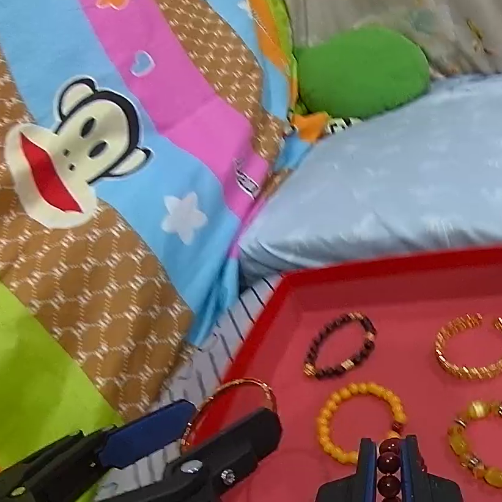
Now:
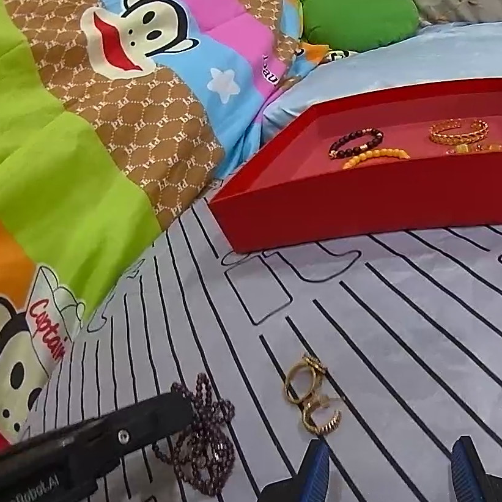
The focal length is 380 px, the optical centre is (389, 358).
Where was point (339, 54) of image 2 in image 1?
[340, 124]
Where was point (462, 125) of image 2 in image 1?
[482, 328]
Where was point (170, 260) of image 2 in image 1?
out of view
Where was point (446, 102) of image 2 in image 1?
[461, 278]
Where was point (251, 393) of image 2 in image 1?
out of view
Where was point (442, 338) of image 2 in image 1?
out of view
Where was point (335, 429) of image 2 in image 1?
out of view
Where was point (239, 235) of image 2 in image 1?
out of view
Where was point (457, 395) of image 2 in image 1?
out of view
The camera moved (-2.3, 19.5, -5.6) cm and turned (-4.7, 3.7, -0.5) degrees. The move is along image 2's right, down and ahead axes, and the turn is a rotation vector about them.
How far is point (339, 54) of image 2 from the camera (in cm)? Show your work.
Same point in image 1: (340, 124)
Lens distortion: too large to triangulate
Estimated depth ≈ 74.0 cm
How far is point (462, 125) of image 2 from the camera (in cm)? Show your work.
Same point in image 1: (482, 328)
Lens distortion: too large to triangulate
Estimated depth ≈ 34.2 cm
